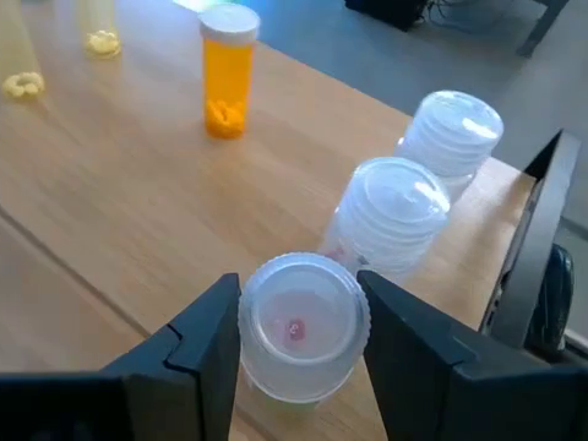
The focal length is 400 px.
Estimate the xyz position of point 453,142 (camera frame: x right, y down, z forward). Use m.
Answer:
(0.058, -0.028, 0.149)

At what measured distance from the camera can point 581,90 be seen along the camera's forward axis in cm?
238.9

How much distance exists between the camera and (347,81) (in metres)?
2.072

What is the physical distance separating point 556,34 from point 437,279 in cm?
335.4

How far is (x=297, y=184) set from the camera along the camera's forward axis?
20.2 centimetres

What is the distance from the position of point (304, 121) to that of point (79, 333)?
0.221 m

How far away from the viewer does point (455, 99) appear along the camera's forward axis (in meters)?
0.160

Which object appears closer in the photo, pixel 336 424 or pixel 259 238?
pixel 336 424

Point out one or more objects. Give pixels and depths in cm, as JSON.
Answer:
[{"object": "white cap", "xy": [301, 321], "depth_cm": 9.2}]

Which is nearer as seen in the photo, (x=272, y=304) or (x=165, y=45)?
(x=272, y=304)

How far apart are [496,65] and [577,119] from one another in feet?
1.744

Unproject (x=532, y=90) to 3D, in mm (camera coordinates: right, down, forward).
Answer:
(1325, -731, 2310)

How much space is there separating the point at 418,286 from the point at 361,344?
94 mm

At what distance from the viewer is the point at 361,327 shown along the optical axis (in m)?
0.092

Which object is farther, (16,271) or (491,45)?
(491,45)

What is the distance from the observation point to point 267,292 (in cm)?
9.3

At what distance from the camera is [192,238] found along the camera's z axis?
17.2 centimetres

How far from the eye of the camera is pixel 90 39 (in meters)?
0.234
